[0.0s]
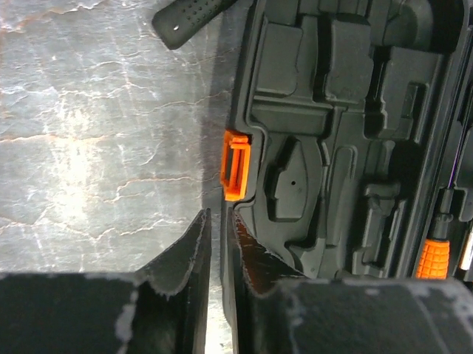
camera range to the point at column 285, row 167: 218mm
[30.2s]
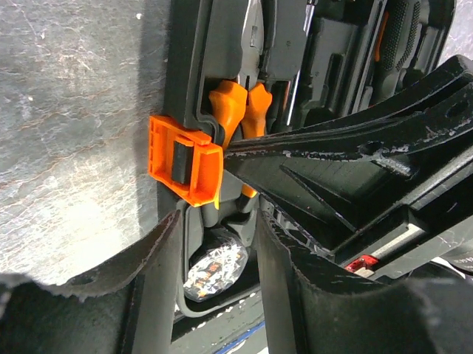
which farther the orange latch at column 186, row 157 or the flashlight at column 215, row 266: the flashlight
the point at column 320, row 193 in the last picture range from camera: 168mm
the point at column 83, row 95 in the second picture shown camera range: 151mm
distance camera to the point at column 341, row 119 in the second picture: 169mm
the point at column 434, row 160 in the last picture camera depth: 132mm
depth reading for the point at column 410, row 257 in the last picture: 148mm
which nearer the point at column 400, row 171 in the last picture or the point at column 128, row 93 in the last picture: the point at column 400, row 171 in the last picture
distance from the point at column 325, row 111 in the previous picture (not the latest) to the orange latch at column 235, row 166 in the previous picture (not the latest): 85mm
